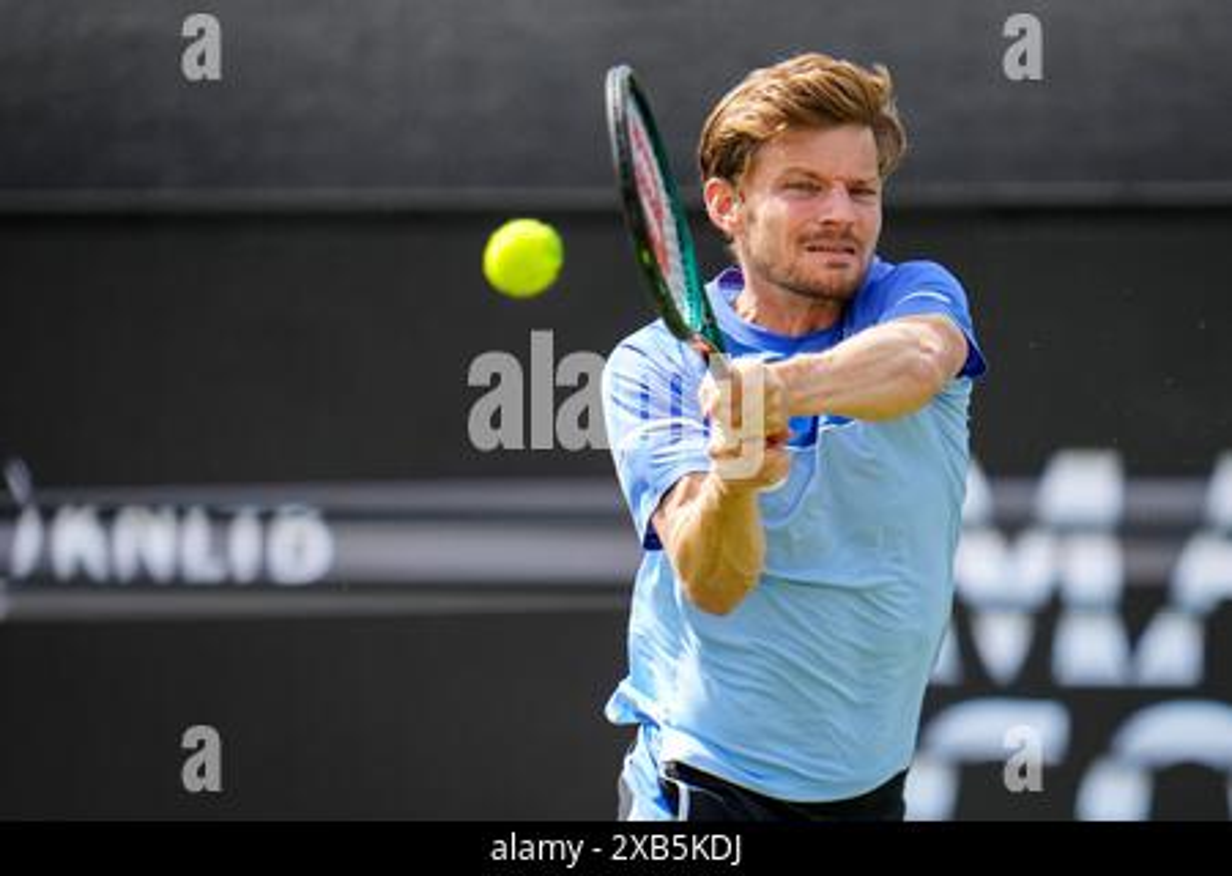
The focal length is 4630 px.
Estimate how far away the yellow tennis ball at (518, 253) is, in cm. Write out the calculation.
Edge pixels: (482, 258), (564, 258)
Physical span ≈ 10.6 cm
Span in the image = 564 − 482 = 82 px
Distance = focal length × physical span ÷ span in the image = 4630 × 10.6 ÷ 82 = 598.5 cm
